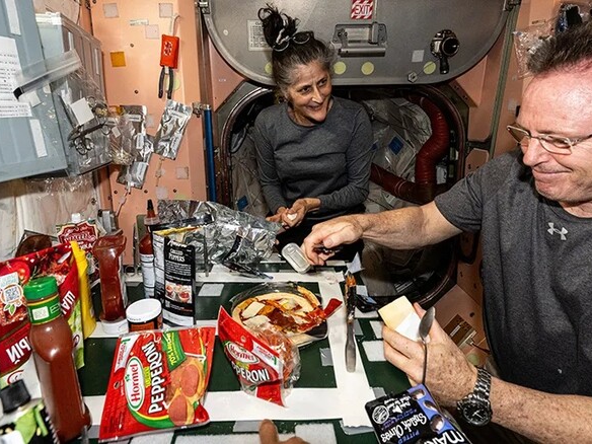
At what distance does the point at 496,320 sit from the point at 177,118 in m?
1.41

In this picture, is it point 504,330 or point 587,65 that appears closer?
point 587,65

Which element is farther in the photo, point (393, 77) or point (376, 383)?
point (393, 77)

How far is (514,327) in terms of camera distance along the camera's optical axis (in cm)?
105

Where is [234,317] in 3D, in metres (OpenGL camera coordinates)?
(-0.16, -0.24, -1.01)

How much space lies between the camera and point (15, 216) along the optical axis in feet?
3.70

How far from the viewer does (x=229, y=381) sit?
0.85m

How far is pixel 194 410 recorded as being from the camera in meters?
0.72

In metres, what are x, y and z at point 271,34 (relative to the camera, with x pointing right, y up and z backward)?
(-0.11, 0.80, -1.71)

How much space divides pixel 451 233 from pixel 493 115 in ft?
3.57

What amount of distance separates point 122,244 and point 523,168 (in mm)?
1084

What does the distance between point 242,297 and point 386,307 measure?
0.42 m

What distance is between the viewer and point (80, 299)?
924 millimetres

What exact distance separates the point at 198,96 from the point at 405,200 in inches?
63.9

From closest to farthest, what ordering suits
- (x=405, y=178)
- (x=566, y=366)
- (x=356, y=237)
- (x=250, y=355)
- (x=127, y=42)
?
1. (x=250, y=355)
2. (x=566, y=366)
3. (x=356, y=237)
4. (x=127, y=42)
5. (x=405, y=178)

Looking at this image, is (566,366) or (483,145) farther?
(483,145)

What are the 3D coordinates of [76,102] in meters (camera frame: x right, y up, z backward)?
(-0.67, 0.36, -1.22)

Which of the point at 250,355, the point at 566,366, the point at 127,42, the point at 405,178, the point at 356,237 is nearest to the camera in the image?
the point at 250,355

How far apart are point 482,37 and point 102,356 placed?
2.19m

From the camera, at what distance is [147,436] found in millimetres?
709

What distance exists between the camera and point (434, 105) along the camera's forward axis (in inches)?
96.5

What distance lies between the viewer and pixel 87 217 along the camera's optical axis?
156 cm

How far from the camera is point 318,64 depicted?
163 centimetres
